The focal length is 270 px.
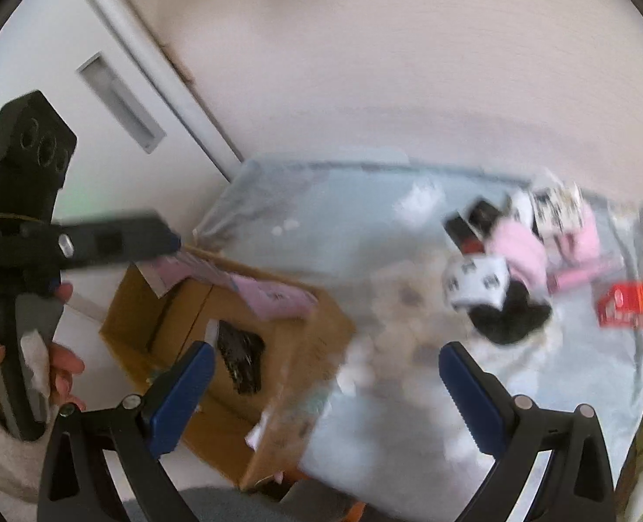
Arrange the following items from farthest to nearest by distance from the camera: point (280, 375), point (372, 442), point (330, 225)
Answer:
point (330, 225) > point (280, 375) > point (372, 442)

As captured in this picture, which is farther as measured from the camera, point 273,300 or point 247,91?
point 247,91

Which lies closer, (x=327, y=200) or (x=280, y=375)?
(x=280, y=375)

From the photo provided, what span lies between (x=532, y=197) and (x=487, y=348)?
6.18 inches

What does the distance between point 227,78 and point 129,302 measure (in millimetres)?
333

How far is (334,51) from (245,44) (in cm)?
11.2

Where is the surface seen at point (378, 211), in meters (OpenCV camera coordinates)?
(0.066, -0.058, 0.305)

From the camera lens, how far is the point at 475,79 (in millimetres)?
177

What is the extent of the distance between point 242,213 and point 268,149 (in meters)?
0.108

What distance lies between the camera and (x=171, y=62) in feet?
0.904

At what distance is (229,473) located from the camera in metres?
0.137

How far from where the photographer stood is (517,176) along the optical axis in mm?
239

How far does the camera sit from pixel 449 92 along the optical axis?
0.204 meters

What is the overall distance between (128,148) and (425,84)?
0.373m

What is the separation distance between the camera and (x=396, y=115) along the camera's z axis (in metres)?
0.258

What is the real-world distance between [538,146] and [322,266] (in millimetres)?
279

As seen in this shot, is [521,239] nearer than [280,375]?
Yes

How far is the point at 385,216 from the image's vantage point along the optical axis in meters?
0.298

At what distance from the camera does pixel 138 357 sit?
11.05 inches

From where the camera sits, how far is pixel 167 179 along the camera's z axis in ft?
1.123

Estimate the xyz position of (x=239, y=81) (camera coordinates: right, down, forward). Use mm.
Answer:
(-109, -239, 288)

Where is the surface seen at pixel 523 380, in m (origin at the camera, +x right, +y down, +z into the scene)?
(0.172, 0.101, 0.164)

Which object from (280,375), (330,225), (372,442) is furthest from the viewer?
(330,225)
